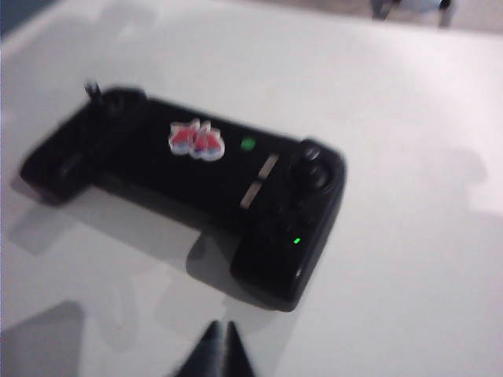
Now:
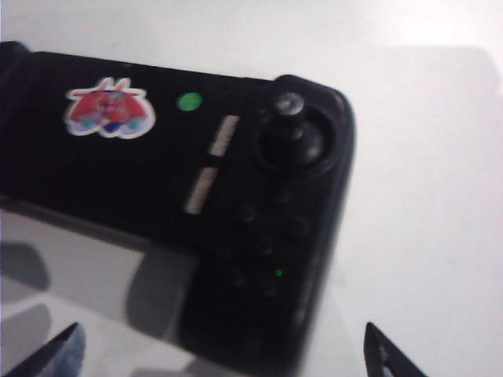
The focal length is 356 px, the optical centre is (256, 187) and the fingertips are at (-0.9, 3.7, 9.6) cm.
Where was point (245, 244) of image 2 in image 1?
[276, 223]
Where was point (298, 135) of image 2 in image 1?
[313, 171]
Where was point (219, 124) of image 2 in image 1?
[265, 160]
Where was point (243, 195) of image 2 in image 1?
[276, 199]
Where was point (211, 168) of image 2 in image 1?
[257, 184]
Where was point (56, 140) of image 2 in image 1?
[161, 154]
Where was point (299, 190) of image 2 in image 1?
[309, 200]
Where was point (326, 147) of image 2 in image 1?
[328, 180]
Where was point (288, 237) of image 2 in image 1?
[301, 223]
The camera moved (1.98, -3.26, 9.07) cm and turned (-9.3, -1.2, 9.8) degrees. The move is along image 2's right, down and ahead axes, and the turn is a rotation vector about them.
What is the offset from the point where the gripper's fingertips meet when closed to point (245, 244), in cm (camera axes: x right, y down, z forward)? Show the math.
In image 1: (276, 223)
Lens distortion: small
Without the rotation = (276, 223) rotated by (9.3, 1.2, -9.8) degrees = (284, 161)
Shift in y = 161 - 244 = -83 px
Pixels from centre = 161 - 187 = -26 px
Depth = (focal length * move down - pixels from centre * move ahead) / shift = (356 * (-3.26) - (-26) * 9.07) / (-83) = (-1160.56 - (-235.82)) / (-83) = -924.74 / (-83) = 11.1 cm
Right of the camera = (x - centre x) * depth / focal length = (245 - 256) * 11.1 / 356 = -0.3 cm
Down from the camera = (y - centre y) * depth / focal length = (244 - 187) * 11.1 / 356 = 1.8 cm
Offset = (right, down, depth) - fingertips = (-0.3, 1.8, 11.1) - (-0.9, 3.7, 9.6) = (0.6, -1.9, 1.5) cm
Would closing now pinch that exact spot? no
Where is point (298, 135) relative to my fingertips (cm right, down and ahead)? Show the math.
In image 1: (313, 171)
Lens distortion: small
Without the rotation = (313, 171) rotated by (9.3, 1.2, -9.8) degrees = (313, 102)
Shift in y = 102 - 135 = -33 px
Pixels from centre = 102 - 187 = -85 px
Depth = (focal length * move down - pixels from centre * move ahead) / shift = (356 * (-3.26) - (-85) * 9.07) / (-33) = (-1160.56 - (-770.95)) / (-33) = -389.61 / (-33) = 11.8 cm
Right of the camera = (x - centre x) * depth / focal length = (298 - 256) * 11.8 / 356 = 1.4 cm
Down from the camera = (y - centre y) * depth / focal length = (135 - 187) * 11.8 / 356 = -1.7 cm
Offset = (right, down, depth) - fingertips = (1.4, -1.7, 11.8) - (-0.9, 3.7, 9.6) = (2.3, -5.4, 2.2) cm
Would closing now pinch that exact spot? no
